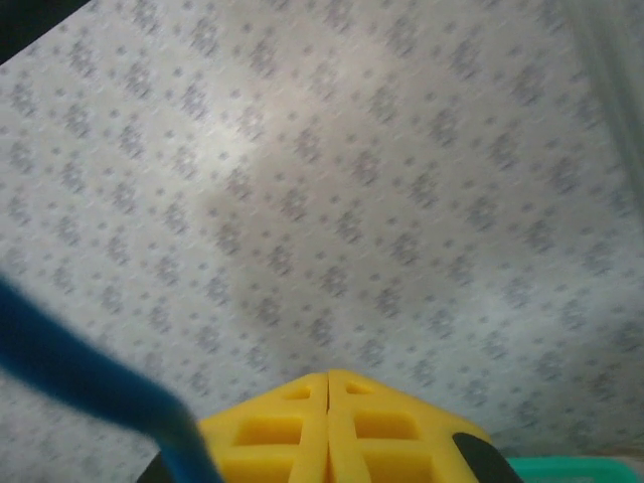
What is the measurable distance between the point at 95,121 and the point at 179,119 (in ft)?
0.431

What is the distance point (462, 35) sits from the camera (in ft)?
1.625

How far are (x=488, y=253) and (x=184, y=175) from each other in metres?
0.454

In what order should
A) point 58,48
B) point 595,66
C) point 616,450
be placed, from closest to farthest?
1. point 595,66
2. point 58,48
3. point 616,450

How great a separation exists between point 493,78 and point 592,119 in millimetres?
137

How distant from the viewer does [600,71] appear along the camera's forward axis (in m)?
0.481

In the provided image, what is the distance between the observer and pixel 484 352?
0.592 m

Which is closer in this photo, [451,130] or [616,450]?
[451,130]

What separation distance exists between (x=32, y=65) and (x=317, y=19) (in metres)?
0.419

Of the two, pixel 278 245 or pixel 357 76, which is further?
pixel 278 245

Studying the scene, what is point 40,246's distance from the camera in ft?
2.077

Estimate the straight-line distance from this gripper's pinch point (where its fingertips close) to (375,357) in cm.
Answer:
54.6

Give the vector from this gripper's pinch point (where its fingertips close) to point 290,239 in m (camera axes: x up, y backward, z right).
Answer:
(0.038, -0.491, -0.050)

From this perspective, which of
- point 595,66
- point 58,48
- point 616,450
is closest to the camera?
point 595,66

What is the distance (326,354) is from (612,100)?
1.706 ft

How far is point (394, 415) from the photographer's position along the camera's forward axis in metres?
0.071

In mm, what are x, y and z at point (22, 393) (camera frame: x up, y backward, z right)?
(-276, -705, -545)

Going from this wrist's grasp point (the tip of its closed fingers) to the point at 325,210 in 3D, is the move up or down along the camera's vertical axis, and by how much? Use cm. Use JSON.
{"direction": "up", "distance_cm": 8.0}

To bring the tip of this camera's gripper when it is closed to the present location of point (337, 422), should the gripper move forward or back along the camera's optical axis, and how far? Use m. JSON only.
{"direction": "back", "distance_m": 0.026}

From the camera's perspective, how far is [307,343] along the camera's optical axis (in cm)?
62.0

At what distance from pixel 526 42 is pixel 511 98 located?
0.220ft

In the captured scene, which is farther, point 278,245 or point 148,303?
point 148,303

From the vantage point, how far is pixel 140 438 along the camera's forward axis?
0.701 m

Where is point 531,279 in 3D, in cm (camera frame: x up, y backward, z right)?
(-5.3, -55.8, 29.8)

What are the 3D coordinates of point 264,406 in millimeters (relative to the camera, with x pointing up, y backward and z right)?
(-31, -74, -11)

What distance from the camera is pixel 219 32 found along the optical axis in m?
0.527

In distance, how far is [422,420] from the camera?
68 mm
